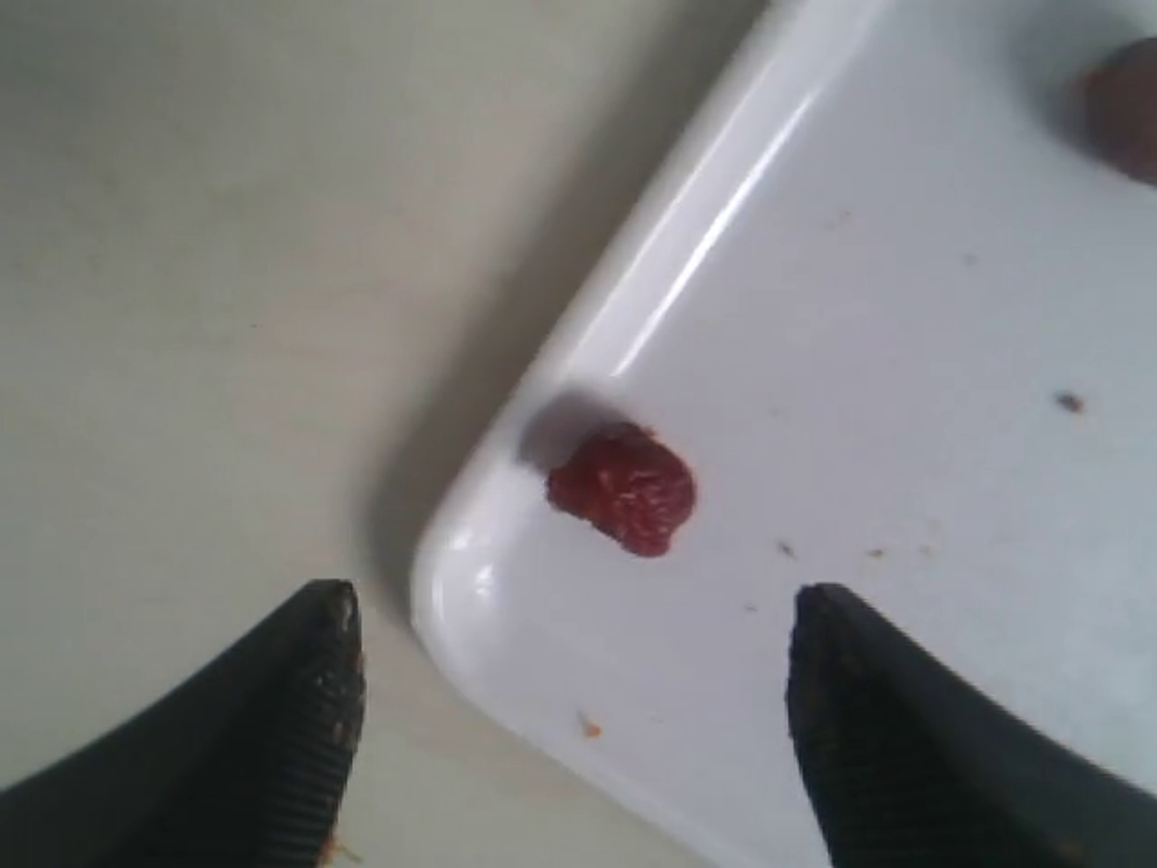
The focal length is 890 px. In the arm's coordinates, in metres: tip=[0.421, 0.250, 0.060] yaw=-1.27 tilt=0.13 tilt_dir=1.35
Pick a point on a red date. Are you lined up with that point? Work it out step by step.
Red date: pixel (620, 485)
Going straight down, the gripper lands at: (601, 479)
Error right in the image ≈ 0.004 m
Error up in the image ≈ -0.001 m
Image right, in the arm's axes = (cos(yaw), sin(yaw)) = (cos(-1.27), sin(-1.27)) = (0.296, -0.955)
Image up, in the arm's axes = (-sin(yaw), cos(yaw)) = (0.955, 0.296)
Move = error right * image right + error up * image up = 0.004 * (0.296, -0.955) + (-0.001) * (0.955, 0.296) = (0.000, -0.004) m
Target = tip + move = (0.421, 0.250) + (0.000, -0.004) = (0.421, 0.246) m
Distance to move = sqrt(0.000^2 + (-0.004)^2) = 0.004 m
Lined up (within 0.02 m)? 0.004 < 0.02, so yes
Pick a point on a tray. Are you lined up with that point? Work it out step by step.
Tray: pixel (903, 362)
Going straight down, the gripper lands at: (601, 479)
Error right in the image ≈ 0.060 m
Error up in the image ≈ 0.020 m
Image right, in the arm's axes = (cos(yaw), sin(yaw)) = (cos(-1.27), sin(-1.27)) = (0.296, -0.955)
Image up, in the arm's axes = (-sin(yaw), cos(yaw)) = (0.955, 0.296)
Move = error right * image right + error up * image up = 0.060 * (0.296, -0.955) + 0.020 * (0.955, 0.296) = (0.037, -0.051) m
Target = tip + move = (0.421, 0.250) + (0.037, -0.051) = (0.458, 0.199) m
Distance to move = sqrt(0.037^2 + (-0.051)^2) = 0.063 m
Lined up (within 0.02 m)? 0.063 >= 0.02, so no
